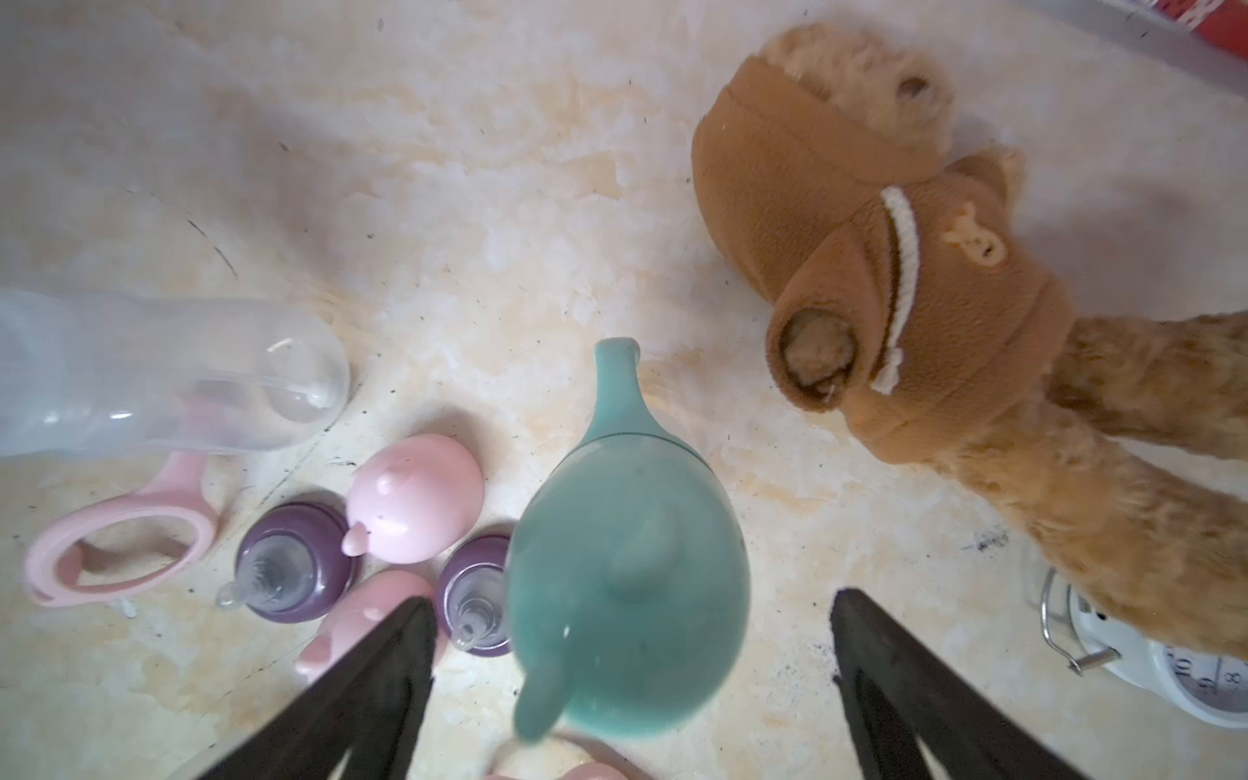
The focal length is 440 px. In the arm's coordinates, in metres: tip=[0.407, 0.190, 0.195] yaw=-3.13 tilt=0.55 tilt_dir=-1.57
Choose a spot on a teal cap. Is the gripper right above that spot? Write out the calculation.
Teal cap: pixel (628, 594)
Going straight down, the gripper lands at: (631, 632)
Error right in the picture ≈ -0.001 m
Error up in the picture ≈ 0.009 m
Picture right, in the arm's axes = (cos(yaw), sin(yaw)) = (cos(-3.13), sin(-3.13)) = (-1.000, -0.012)
Picture up, in the arm's axes = (-sin(yaw), cos(yaw)) = (0.012, -1.000)
Move = error right × picture right + error up × picture up = -0.001 × (-1.000, -0.012) + 0.009 × (0.012, -1.000) = (0.001, -0.009) m
Goal = tip + move = (0.407, 0.190) + (0.001, -0.009) = (0.408, 0.181) m
Length of the move = √(0.001² + (-0.009)²) = 0.009 m
Lined up (within 0.02 m)? 0.009 < 0.02, so yes
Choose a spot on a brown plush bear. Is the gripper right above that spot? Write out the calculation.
Brown plush bear: pixel (877, 270)
Going straight down, the gripper lands at: (631, 632)
Error right in the picture ≈ 0.100 m
Error up in the picture ≈ 0.102 m
Picture right, in the arm's axes = (cos(yaw), sin(yaw)) = (cos(-3.13), sin(-3.13)) = (-1.000, -0.012)
Picture up, in the arm's axes = (-sin(yaw), cos(yaw)) = (0.012, -1.000)
Move = error right × picture right + error up × picture up = 0.100 × (-1.000, -0.012) + 0.102 × (0.012, -1.000) = (-0.099, -0.103) m
Goal = tip + move = (0.407, 0.190) + (-0.099, -0.103) = (0.308, 0.087) m
Length of the move = √((-0.099)² + (-0.103)²) = 0.143 m
Lined up (within 0.02 m)? 0.143 ≥ 0.02, so no
